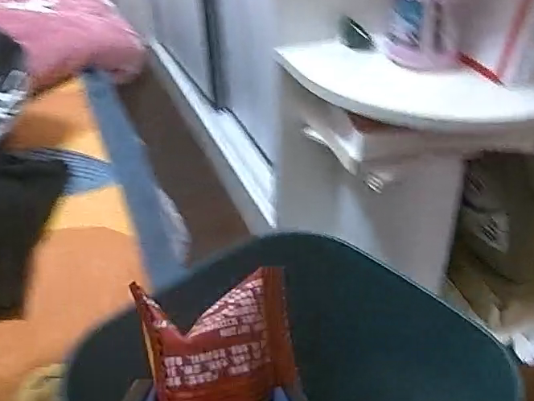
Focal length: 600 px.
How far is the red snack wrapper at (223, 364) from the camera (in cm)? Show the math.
Actual span ≈ 3.5 cm
Opposite edges: (152, 374), (292, 355)
Apparent span = √((292 − 152)² + (374 − 355)²) = 141 px
Distance = focal length × actual span ÷ apparent span = 600 × 3.5 ÷ 141 = 14.9 cm
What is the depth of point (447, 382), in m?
0.39
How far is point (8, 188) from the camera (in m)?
0.54
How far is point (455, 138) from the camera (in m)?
0.69
